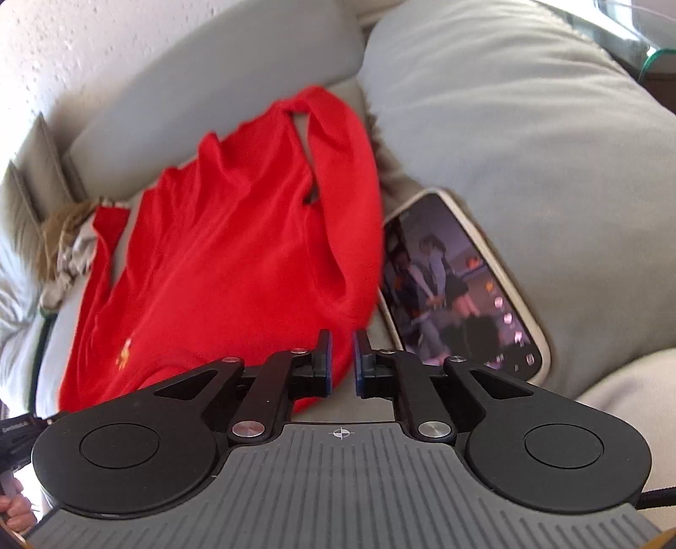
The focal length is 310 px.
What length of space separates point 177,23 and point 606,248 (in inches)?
32.78

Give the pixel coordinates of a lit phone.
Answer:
[461,283]

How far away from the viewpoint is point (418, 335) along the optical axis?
17.8cm

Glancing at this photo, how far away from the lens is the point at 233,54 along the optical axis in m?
0.460

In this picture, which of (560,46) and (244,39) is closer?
(560,46)

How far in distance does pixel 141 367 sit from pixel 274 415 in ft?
0.927

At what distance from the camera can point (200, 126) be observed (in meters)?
0.547

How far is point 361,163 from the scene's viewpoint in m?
0.285

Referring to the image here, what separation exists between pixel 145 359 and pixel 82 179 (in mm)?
766

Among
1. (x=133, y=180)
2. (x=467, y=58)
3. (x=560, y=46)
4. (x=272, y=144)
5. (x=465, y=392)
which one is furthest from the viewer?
(x=133, y=180)

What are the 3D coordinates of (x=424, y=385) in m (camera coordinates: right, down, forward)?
(0.020, 0.031, 0.076)

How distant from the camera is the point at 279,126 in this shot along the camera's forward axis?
421 mm

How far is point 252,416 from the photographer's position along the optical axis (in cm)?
6.1

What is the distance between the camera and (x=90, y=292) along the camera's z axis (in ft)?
1.305

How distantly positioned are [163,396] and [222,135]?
604 millimetres

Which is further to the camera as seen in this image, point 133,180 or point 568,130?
point 133,180

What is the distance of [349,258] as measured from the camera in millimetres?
210

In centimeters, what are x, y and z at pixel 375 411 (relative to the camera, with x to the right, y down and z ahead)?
(1.8, 8.6, 17.1)
